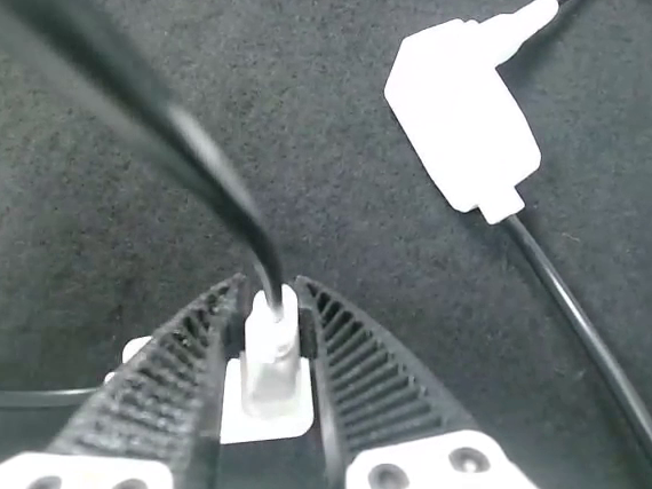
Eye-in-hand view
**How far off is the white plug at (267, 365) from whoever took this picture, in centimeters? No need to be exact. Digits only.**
12

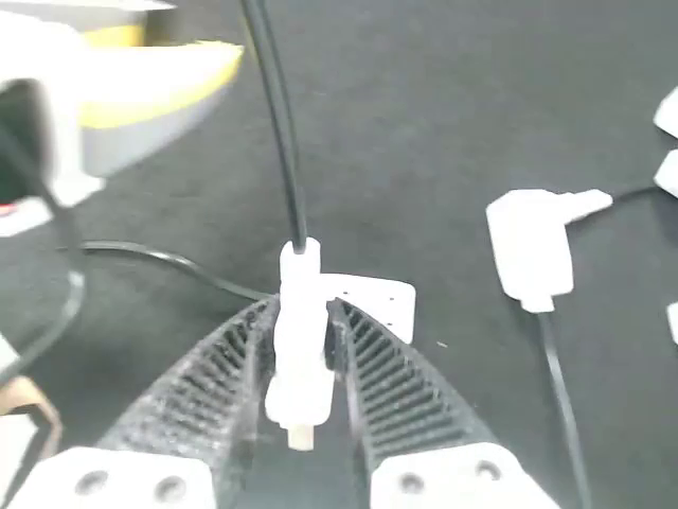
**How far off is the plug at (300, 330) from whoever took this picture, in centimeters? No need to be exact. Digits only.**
12

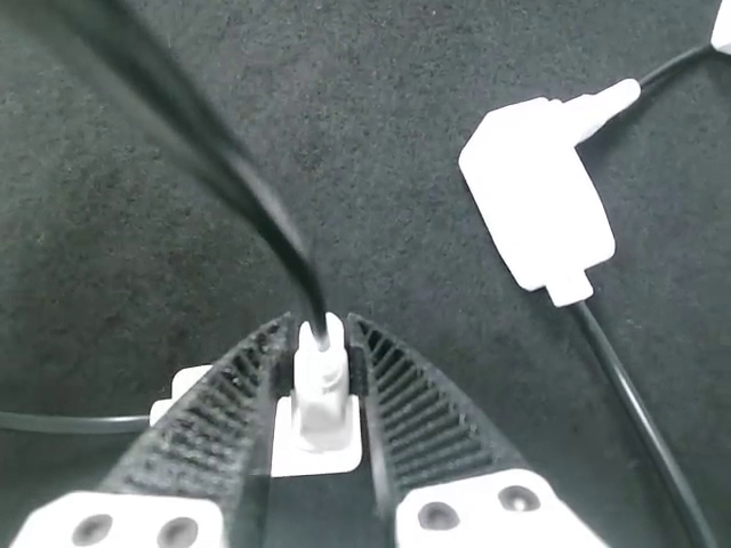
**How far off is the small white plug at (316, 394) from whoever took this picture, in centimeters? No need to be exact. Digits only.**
12

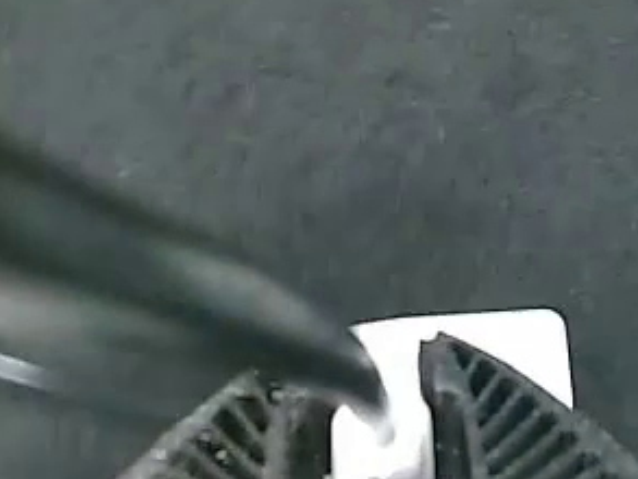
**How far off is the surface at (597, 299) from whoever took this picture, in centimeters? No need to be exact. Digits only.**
20

